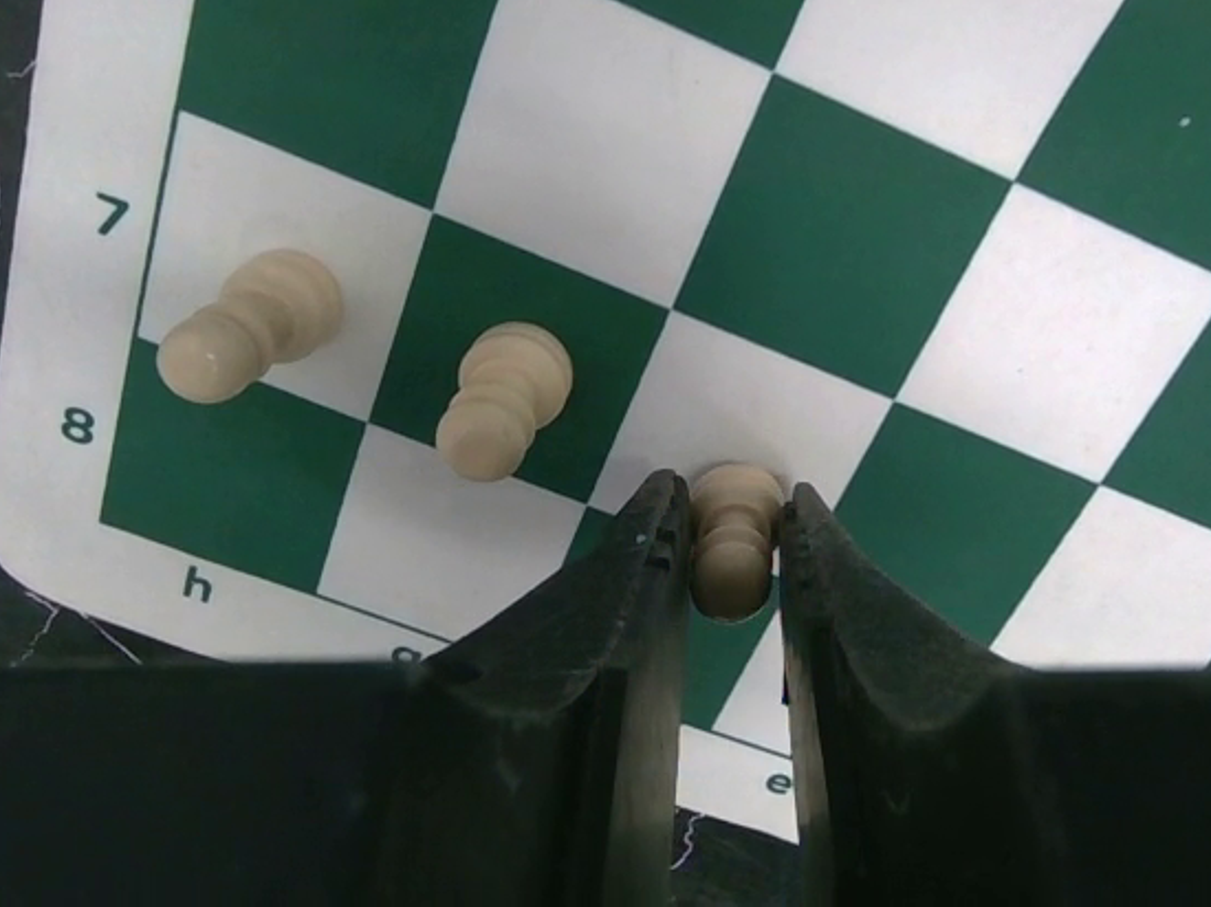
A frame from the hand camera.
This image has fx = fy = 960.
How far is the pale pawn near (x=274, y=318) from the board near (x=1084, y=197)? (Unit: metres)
That's roughly 0.114 m.
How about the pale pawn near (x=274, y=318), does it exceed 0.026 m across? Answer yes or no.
No
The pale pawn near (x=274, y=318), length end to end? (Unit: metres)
0.027 m end to end.
